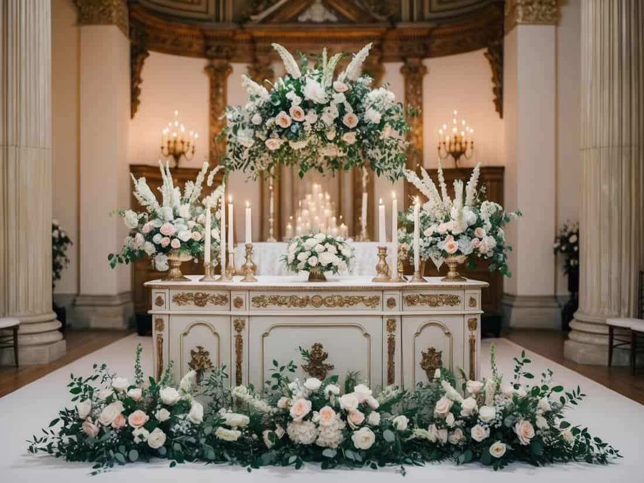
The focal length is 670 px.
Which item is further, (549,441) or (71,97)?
(71,97)

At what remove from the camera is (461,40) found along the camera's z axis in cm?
1318

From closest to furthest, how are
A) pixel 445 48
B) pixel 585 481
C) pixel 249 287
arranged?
1. pixel 585 481
2. pixel 249 287
3. pixel 445 48

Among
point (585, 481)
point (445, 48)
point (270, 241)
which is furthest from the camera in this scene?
point (445, 48)

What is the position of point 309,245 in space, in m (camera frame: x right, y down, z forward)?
(-0.11, 0.03, 5.79)

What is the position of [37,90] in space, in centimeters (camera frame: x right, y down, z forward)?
(-359, -190, 840)

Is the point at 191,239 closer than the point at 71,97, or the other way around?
the point at 191,239

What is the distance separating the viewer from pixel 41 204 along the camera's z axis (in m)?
8.45

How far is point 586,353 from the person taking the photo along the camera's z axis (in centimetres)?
838

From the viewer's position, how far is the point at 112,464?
4.57m

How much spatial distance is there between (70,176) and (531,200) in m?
7.97

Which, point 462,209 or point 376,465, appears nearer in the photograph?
point 376,465

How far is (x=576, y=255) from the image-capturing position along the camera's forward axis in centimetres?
1082

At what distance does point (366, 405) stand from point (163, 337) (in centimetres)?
184

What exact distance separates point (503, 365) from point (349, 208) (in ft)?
20.0

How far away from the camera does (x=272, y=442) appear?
471 cm

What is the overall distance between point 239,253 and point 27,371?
126 inches

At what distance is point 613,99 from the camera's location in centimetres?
837

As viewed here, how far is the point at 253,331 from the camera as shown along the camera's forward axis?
5.49 meters

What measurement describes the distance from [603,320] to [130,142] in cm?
878

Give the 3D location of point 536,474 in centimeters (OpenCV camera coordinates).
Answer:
(141, 154, 445)

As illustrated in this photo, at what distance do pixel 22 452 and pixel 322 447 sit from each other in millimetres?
2182

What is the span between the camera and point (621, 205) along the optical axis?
8302 mm
